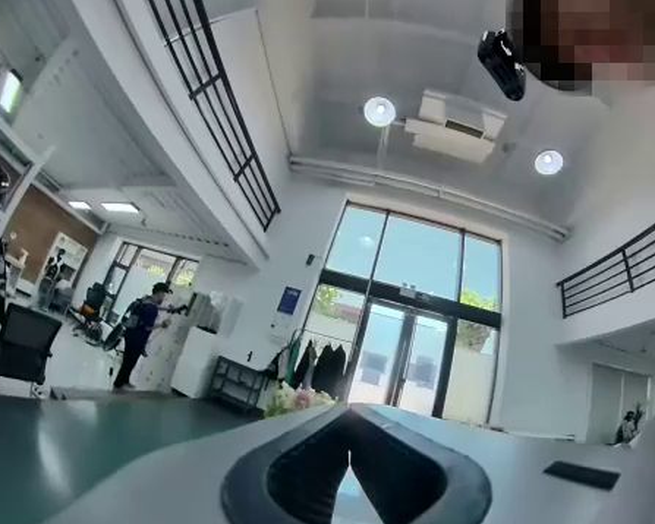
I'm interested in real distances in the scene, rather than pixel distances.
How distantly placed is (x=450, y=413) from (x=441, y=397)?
331mm

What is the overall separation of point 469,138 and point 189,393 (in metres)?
6.12

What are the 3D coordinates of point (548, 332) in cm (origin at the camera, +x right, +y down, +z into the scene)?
(415.9, 117.9, 285.9)

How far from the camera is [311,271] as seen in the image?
389.6 centimetres

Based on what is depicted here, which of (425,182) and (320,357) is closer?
(320,357)

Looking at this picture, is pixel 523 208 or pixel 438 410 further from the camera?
pixel 523 208

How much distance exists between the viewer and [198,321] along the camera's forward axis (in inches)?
128.29

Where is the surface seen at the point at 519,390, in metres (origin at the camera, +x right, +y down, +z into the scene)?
(3.225, 2.054, 2.519)

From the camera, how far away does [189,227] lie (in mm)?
3938

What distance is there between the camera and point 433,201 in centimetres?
440.9

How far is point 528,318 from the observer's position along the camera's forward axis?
307.2 cm

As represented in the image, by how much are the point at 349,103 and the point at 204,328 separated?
195.45 inches

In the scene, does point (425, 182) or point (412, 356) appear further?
point (425, 182)

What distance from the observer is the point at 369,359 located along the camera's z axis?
337.9cm

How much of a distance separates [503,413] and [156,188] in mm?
6105

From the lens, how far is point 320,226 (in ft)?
14.26

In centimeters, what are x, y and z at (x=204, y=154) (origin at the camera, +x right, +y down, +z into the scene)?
(-131.2, -117.8, 219.4)

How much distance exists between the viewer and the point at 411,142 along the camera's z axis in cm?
422.2

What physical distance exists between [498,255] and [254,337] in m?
5.16

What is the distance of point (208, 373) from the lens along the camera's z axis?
9.571ft

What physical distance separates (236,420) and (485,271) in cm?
512.7
